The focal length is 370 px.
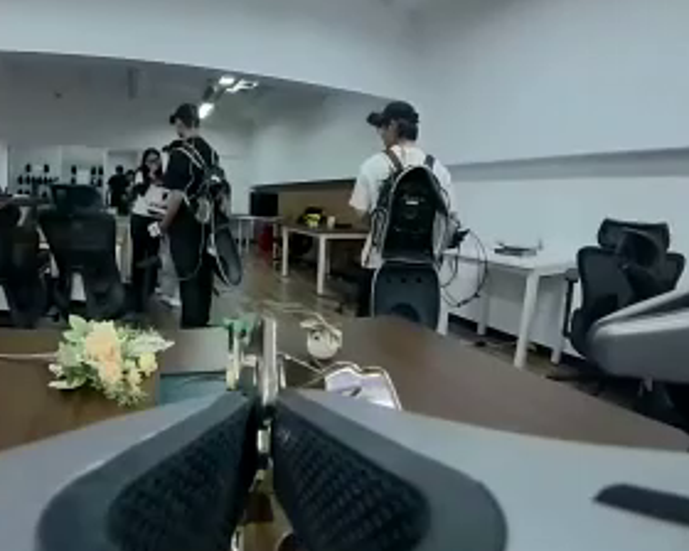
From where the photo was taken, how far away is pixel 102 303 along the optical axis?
1.75 m

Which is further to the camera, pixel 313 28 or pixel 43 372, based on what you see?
pixel 313 28

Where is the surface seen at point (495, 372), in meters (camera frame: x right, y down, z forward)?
(0.315, 0.205, 0.788)

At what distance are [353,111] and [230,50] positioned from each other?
6.631 feet

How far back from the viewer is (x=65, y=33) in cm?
179.3

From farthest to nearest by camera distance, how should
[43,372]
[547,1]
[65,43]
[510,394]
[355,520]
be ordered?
[547,1]
[65,43]
[510,394]
[43,372]
[355,520]

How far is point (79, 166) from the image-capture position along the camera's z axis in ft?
11.63

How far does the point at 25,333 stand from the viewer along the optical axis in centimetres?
63.5

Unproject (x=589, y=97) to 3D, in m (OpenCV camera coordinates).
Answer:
(1.664, -1.067, 2.151)

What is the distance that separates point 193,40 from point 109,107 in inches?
78.96

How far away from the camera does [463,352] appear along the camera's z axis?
89.2 cm

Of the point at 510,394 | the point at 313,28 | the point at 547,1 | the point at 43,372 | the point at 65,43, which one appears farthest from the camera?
the point at 313,28

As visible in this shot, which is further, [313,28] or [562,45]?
[313,28]

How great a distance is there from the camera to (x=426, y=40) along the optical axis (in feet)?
10.20

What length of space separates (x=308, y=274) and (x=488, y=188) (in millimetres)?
2912

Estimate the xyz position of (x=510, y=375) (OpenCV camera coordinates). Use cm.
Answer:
(34.4, 20.9, 77.9)

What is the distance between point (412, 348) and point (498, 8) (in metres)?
2.93

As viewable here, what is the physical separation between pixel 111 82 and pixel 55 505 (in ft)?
15.88

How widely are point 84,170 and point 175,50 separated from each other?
236.1 cm

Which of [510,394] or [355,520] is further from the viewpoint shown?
[510,394]

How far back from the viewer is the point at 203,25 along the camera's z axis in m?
2.30

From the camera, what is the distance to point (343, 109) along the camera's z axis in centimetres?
433.3

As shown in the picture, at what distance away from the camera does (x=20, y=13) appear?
156.8 cm
